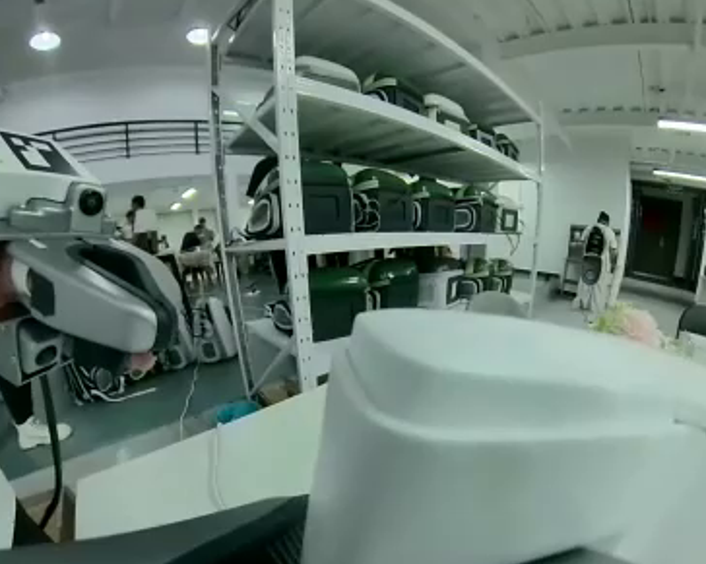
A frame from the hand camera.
**Question:** How far off is pixel [375, 282] from whoever took this picture (m)? Leave out the unit.
**Answer:** 1.28

**Question:** Determine whether pixel [445, 113] is positioned farther from the camera than pixel [317, 305].
**Answer:** Yes

**Question:** Let me check the distance from pixel [375, 282] to pixel [216, 504]. Give it in m. Leave out the unit.
**Answer:** 1.09

**Question:** Is it pixel [557, 313] or pixel [140, 378] that's farther from the camera?
**Answer:** pixel [557, 313]

**Question:** how far away is pixel [216, 504] from the camera in this shot
Give it in m. Leave out the unit.
**Answer:** 0.25

**Question:** What's the distance from my viewpoint to pixel [128, 190] (m)? Leave out the unit.
**Answer:** 5.40

**Question:** how far away is pixel [445, 113] from pixel [128, 190]
Give it in m. Leave out the unit.
**Answer:** 6.61

